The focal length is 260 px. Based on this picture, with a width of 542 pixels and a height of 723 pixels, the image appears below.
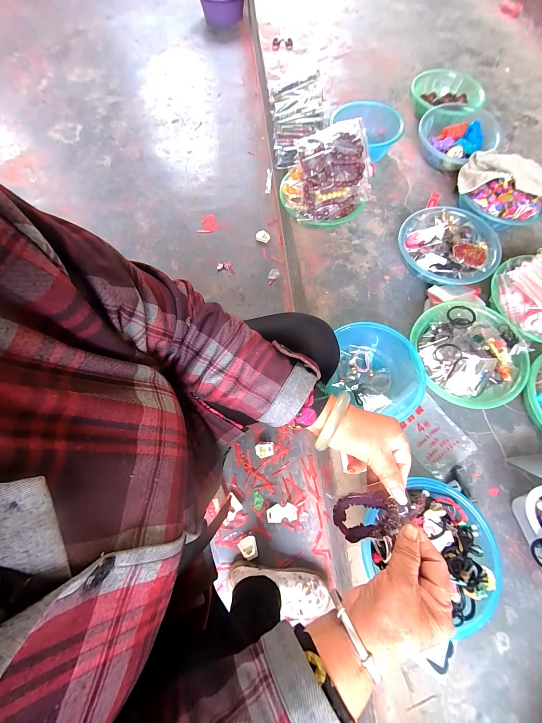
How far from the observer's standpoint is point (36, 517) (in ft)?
0.405

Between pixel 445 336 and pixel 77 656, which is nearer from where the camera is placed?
pixel 77 656

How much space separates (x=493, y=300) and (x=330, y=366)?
50.0 cm

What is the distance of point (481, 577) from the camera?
43.7 centimetres

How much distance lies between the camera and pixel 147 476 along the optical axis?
20.0 cm

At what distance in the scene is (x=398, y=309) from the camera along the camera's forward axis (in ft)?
2.229

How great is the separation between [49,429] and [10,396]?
2.8 cm

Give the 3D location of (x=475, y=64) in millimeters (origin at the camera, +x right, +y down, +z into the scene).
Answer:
(808, -1175, 1043)

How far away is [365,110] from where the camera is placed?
0.818m

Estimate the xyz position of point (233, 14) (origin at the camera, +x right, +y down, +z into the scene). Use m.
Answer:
(-0.191, -1.753, 1.332)

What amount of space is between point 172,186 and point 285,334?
1.145 metres

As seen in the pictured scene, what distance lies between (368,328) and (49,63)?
8.056 ft

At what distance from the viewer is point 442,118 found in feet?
2.734

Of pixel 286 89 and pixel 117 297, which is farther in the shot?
pixel 286 89

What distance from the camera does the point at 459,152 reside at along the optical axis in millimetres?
789

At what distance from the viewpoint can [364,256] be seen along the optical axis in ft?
2.403

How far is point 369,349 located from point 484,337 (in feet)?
0.760

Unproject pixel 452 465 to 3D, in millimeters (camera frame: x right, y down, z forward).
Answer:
(381, 217, 552)

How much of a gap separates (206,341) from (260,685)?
0.985ft

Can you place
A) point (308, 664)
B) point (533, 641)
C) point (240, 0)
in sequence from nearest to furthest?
point (308, 664), point (533, 641), point (240, 0)

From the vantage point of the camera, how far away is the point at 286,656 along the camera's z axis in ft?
0.712

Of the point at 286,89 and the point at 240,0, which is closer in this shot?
the point at 286,89

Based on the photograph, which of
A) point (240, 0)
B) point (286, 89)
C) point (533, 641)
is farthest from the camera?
point (240, 0)
